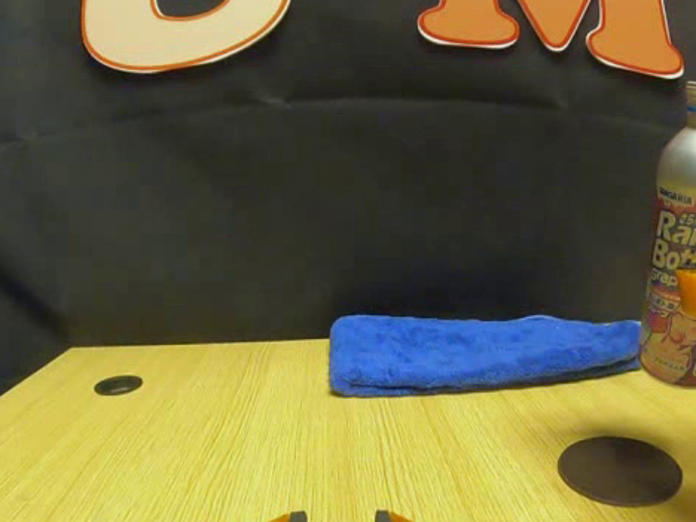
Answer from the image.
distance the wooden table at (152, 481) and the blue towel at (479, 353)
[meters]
About 0.334 m.

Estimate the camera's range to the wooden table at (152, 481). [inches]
About 11.1 in.

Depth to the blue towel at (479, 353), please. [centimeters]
About 46.1 cm.

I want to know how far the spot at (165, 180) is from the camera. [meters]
About 0.539 m.

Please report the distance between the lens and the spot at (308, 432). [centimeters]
About 36.4 cm.

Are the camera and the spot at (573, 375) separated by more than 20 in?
No.

